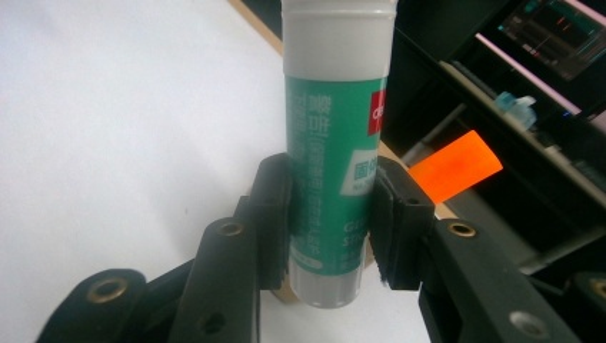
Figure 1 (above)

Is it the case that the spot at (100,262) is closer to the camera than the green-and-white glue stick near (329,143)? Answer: No
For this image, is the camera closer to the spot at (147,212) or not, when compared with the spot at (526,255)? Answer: Yes
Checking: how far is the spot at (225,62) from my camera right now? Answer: Approximately 13.7 inches
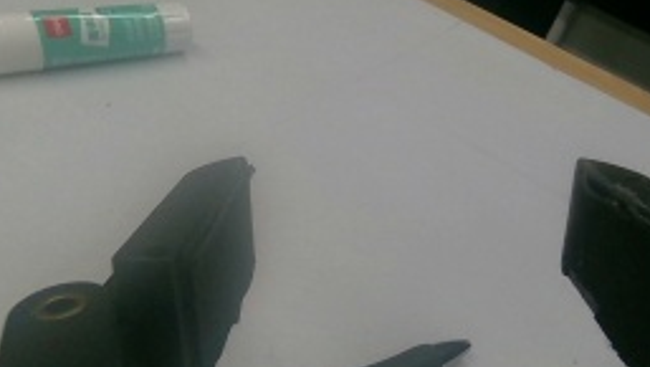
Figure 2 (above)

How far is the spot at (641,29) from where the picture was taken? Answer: Approximately 56.8 inches
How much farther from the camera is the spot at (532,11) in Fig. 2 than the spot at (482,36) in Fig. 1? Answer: 10.9 inches
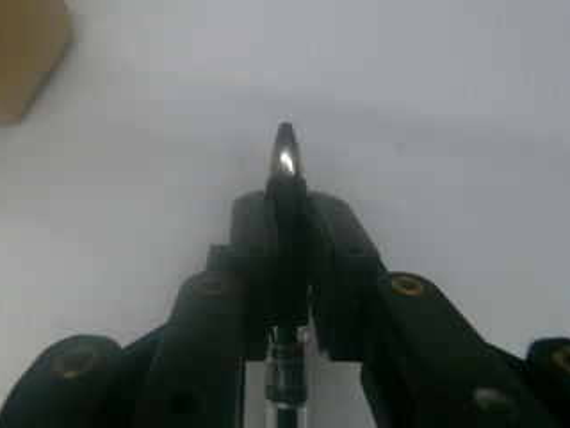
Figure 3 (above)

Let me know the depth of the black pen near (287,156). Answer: Approximately 3.7 inches
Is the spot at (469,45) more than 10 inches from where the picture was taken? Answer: No
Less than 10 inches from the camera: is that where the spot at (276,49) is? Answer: Yes
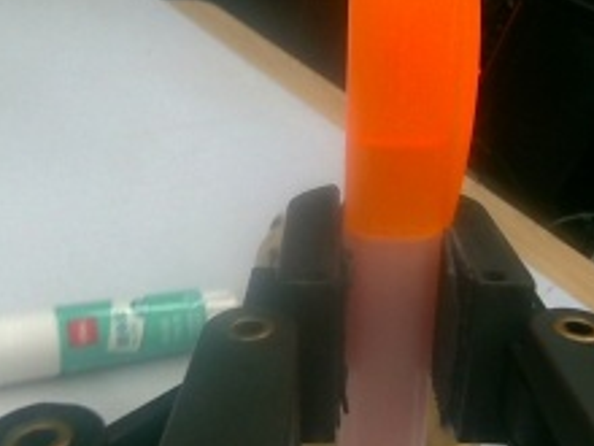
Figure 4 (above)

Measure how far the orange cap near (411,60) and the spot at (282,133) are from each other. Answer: Approximately 14.3 inches
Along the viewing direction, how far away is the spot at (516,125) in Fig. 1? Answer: Approximately 39.6 inches
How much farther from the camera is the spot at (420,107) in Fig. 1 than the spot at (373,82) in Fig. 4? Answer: 57.6 inches
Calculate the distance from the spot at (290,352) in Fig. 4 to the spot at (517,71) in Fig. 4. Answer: Approximately 73.6 inches
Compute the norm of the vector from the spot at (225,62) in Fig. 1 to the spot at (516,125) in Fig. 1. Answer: Approximately 40.3 inches
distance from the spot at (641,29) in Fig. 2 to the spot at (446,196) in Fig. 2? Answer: Approximately 59.1 inches
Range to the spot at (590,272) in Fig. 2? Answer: Approximately 3.5 inches
